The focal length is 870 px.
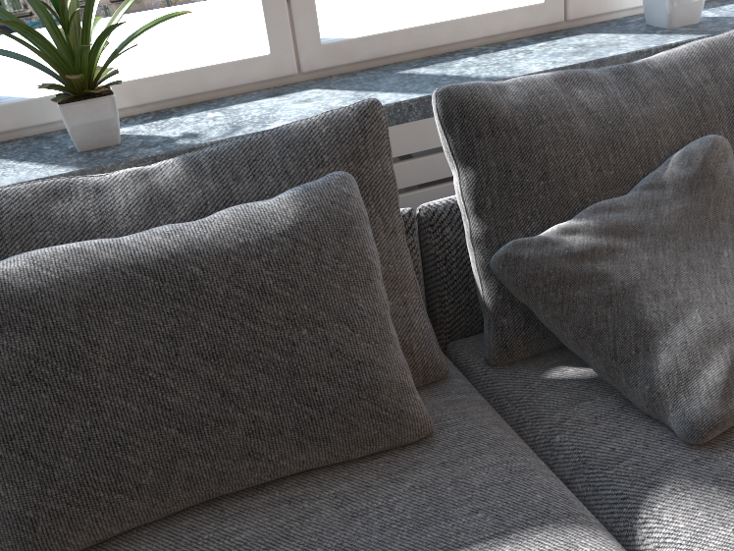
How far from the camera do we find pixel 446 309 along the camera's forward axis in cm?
167

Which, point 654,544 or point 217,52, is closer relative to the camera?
point 654,544

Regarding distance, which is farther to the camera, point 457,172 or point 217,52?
point 217,52

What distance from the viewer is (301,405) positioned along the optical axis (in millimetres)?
1263

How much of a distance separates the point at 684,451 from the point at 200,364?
719mm

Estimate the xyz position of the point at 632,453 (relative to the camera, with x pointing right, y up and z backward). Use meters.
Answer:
(0.40, -0.27, -1.28)

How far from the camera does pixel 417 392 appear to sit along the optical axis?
1.36 meters

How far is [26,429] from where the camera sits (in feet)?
3.84

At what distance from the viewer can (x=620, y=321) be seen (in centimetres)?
137

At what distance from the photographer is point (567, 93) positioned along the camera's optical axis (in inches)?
62.1

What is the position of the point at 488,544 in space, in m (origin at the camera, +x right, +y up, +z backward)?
(0.16, -0.36, -1.13)

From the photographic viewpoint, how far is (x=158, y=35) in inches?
1935

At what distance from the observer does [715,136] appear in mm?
1544

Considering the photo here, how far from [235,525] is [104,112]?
85 centimetres

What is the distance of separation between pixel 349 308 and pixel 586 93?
63cm

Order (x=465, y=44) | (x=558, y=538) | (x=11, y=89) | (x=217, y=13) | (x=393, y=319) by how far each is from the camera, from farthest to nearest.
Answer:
1. (x=217, y=13)
2. (x=11, y=89)
3. (x=465, y=44)
4. (x=393, y=319)
5. (x=558, y=538)

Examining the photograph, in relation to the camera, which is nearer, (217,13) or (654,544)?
(654,544)

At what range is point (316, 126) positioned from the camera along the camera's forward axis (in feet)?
4.81

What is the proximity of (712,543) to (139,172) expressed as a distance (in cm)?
101

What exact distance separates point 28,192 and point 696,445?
1.08m

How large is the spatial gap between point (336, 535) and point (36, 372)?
462 millimetres

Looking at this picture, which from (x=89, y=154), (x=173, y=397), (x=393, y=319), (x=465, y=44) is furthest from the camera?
(x=465, y=44)

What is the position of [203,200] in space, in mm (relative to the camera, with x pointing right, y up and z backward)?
(-256, 116, -1382)
